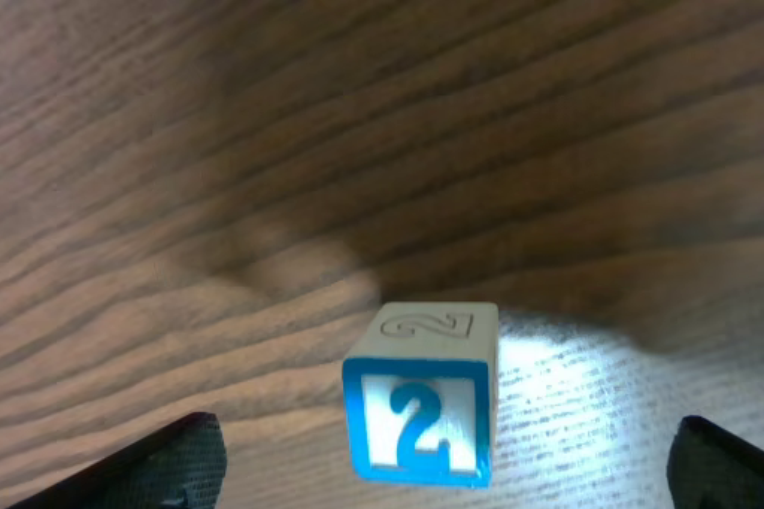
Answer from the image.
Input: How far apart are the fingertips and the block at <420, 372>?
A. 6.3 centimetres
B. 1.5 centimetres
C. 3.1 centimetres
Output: B. 1.5 centimetres
